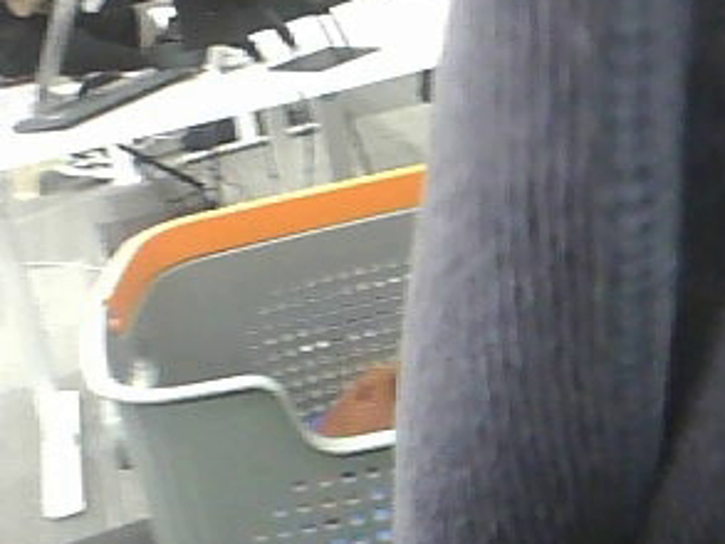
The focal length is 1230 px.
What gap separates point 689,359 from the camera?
0.10 metres

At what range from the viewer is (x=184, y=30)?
2.10 metres

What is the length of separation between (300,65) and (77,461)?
928 mm

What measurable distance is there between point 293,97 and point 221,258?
1.34 meters

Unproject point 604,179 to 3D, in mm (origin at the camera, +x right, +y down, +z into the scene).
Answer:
(18, -7, 95)

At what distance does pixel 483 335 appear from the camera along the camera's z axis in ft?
0.33

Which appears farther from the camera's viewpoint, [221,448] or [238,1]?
[238,1]

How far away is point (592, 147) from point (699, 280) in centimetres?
1.8

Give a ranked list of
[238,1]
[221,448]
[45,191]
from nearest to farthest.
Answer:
[221,448] < [238,1] < [45,191]

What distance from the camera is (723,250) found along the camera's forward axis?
10.4cm

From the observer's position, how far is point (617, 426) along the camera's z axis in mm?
101

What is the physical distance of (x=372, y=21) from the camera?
8.023ft

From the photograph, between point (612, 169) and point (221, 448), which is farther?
point (221, 448)

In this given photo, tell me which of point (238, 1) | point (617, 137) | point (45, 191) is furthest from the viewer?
point (45, 191)

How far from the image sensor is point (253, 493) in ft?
1.62

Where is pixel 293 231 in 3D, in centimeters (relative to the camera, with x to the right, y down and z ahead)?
(-4.0, -2.4, 71.7)

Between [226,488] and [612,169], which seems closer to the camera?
[612,169]

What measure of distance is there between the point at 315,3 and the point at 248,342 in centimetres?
158.1

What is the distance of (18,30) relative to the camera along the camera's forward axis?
147.59 inches

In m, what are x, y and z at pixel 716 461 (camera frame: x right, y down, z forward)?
(0.030, 0.016, 0.106)

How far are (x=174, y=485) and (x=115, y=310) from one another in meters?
0.14

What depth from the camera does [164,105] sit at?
2113mm
